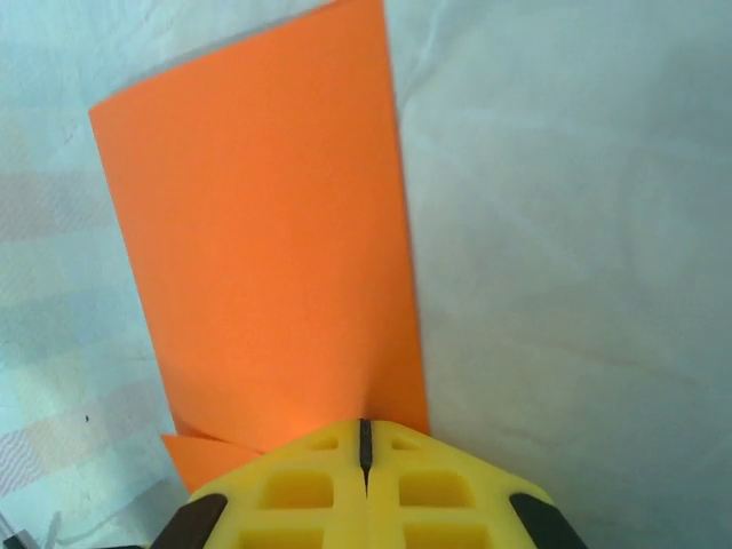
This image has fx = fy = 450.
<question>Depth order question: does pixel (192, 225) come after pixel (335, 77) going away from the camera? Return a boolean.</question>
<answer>True</answer>
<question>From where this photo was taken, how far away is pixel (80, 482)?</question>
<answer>Approximately 24.9 cm</answer>
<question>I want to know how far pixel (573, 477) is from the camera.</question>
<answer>Approximately 6.9 cm</answer>
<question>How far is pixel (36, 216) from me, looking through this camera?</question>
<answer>Approximately 19.4 cm</answer>
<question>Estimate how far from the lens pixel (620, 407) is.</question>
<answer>Approximately 6.3 cm</answer>
